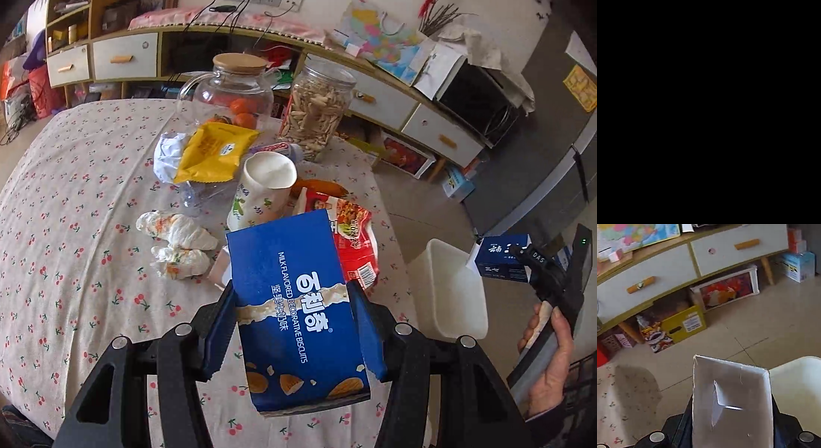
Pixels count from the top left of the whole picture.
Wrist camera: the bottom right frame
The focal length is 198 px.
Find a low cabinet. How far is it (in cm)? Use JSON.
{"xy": [685, 264], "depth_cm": 73.9}
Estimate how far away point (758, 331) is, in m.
0.82
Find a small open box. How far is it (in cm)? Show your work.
Location: (731, 415)
Opposite edges: (693, 417), (773, 417)
Size in pixels = 773 − 693 = 80 px
Physical size ≈ 3.9 cm
Distance from the camera = focal length × physical size ÷ size in pixels = 198 × 3.9 ÷ 80 = 9.7 cm
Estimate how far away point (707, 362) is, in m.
0.11
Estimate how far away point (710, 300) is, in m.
0.94
